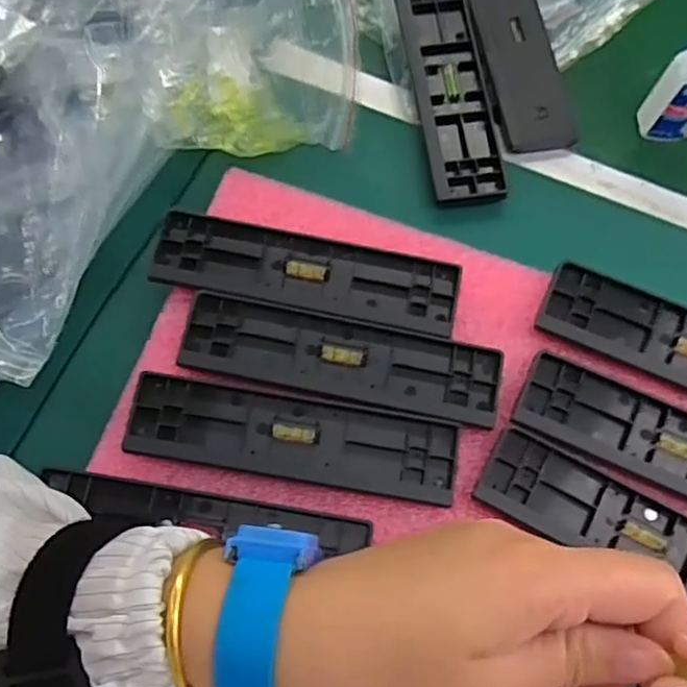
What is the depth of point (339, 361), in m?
0.341
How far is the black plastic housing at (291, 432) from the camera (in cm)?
33.3
